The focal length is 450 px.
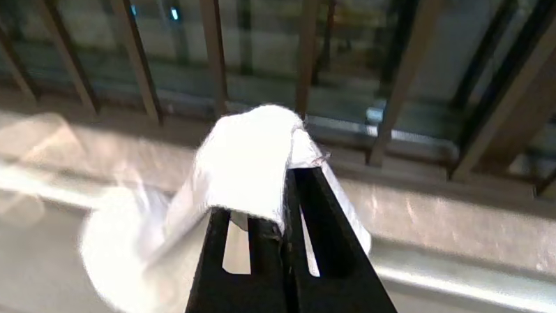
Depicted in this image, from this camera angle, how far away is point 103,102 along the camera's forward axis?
819mm

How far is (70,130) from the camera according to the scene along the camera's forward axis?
2.796 feet

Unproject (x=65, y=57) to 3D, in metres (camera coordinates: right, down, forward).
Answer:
(-0.338, -0.157, 0.688)

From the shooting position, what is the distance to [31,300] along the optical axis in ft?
3.115

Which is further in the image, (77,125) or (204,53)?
(77,125)

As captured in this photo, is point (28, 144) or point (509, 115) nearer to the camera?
point (509, 115)

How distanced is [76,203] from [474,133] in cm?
81.7

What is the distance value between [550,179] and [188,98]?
0.561 metres

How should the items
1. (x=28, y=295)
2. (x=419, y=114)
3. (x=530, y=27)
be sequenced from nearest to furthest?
(x=530, y=27) < (x=419, y=114) < (x=28, y=295)

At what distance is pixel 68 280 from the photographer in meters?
0.977

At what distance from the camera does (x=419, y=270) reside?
902 millimetres

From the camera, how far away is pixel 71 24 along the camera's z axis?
648 mm

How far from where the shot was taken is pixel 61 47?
67.1 cm

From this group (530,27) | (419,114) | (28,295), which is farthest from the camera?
(28,295)

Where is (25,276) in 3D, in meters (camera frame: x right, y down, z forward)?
(-0.575, 0.272, 0.978)

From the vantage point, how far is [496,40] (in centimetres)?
55.2

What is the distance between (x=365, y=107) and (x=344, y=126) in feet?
0.199

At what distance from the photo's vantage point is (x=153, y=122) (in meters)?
0.803

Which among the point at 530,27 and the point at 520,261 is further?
the point at 520,261

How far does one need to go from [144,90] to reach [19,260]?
1.930ft

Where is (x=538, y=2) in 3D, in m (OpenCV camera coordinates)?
(0.266, -0.158, 0.495)

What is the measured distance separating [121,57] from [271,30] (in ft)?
0.848

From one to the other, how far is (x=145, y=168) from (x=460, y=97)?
0.527m
